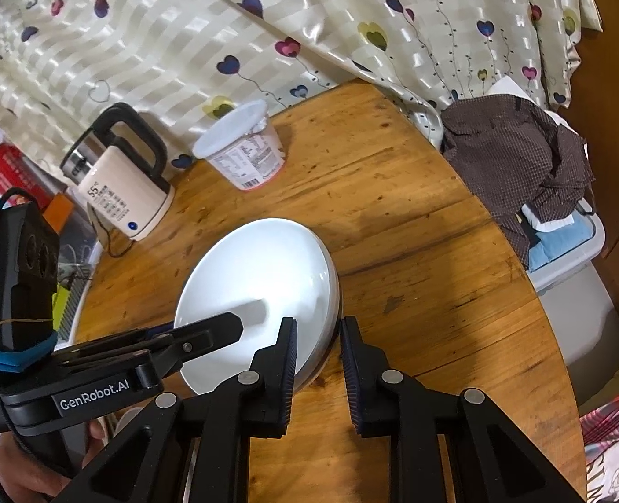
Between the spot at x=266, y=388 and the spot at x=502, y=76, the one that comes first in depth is the spot at x=266, y=388.
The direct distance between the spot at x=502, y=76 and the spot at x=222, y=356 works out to 0.829 m.
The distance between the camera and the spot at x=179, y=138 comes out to 0.492 m.
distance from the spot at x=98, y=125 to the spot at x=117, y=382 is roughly 0.478 m
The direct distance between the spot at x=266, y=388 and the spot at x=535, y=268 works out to 0.569 m.
